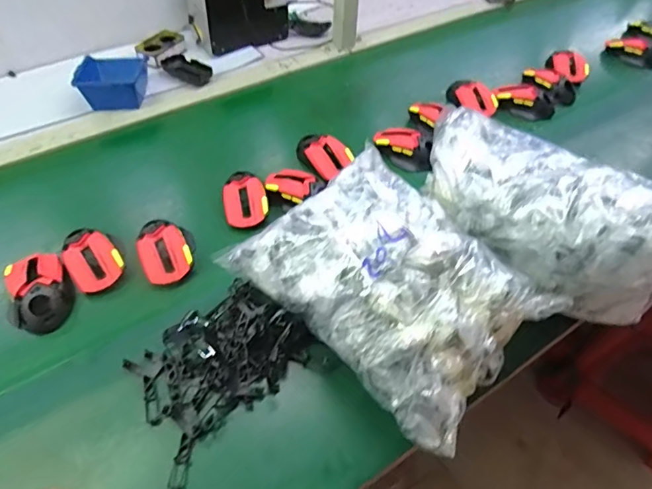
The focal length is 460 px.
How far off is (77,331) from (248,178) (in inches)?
12.30

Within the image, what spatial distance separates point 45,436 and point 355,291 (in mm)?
369

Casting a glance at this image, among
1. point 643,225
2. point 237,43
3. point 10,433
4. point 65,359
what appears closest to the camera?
point 643,225

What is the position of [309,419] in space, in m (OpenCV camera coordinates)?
(-0.019, 0.199, 0.527)

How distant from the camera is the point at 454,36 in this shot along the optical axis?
1081 millimetres

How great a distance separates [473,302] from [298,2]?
0.898 m

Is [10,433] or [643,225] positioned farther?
[10,433]

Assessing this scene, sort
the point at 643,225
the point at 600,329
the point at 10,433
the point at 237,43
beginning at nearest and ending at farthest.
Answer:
the point at 643,225 < the point at 10,433 < the point at 237,43 < the point at 600,329

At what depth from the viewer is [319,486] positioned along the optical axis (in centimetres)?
48.6

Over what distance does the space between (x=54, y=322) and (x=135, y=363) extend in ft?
0.429

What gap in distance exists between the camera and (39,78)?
93.7cm

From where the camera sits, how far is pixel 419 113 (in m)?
0.825

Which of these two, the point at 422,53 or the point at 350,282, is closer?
the point at 350,282

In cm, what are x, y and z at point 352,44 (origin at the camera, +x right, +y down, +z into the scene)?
(5.6, -42.8, 99.1)

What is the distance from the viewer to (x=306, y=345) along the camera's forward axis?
1.838 ft

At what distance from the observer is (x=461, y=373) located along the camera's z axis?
45.8 cm

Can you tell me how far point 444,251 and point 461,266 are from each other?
0.075ft

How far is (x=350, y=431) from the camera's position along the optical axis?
52.0cm

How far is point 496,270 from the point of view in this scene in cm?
48.8

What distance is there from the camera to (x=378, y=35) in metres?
1.027

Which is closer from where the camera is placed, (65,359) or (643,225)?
(643,225)

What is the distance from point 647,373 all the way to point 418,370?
1.134 meters

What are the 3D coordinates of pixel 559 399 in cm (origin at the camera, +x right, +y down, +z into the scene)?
(56.5, 37.6, 112.3)
